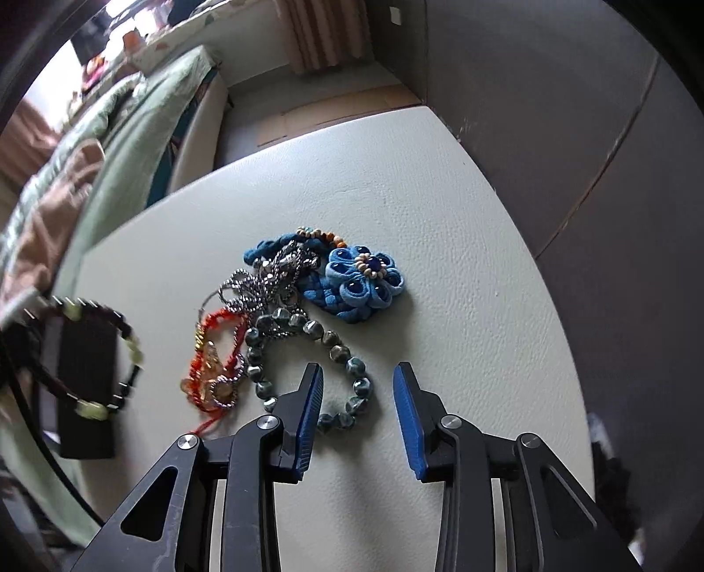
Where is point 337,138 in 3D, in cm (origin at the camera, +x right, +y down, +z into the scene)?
(-1.4, -13.0, 18.6)

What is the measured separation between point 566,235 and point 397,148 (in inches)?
18.92

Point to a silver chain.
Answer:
[264, 282]

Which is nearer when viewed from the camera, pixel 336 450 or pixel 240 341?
pixel 336 450

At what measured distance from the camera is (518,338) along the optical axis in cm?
11.7

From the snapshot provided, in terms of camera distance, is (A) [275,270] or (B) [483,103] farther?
(B) [483,103]

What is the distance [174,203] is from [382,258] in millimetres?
207

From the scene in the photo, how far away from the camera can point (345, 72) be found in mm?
1041

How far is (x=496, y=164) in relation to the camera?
59.0cm

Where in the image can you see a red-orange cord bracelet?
(211, 361)

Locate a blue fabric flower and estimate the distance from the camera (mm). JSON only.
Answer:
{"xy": [365, 282], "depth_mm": 124}

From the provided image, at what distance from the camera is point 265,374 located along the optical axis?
0.136 meters

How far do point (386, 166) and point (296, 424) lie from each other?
0.163 metres

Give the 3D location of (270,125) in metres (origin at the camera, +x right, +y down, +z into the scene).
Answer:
(-0.367, -0.761, 0.939)

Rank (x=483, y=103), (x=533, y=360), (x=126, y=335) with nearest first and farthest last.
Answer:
(x=533, y=360), (x=126, y=335), (x=483, y=103)

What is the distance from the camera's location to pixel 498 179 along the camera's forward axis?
2.026 ft

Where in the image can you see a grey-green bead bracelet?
(315, 330)

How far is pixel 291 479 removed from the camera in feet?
0.212

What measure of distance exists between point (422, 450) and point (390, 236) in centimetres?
11.3

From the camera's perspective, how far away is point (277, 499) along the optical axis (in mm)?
111

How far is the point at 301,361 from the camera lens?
13.5 centimetres

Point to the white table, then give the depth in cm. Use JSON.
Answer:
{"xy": [462, 308], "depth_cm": 12.8}
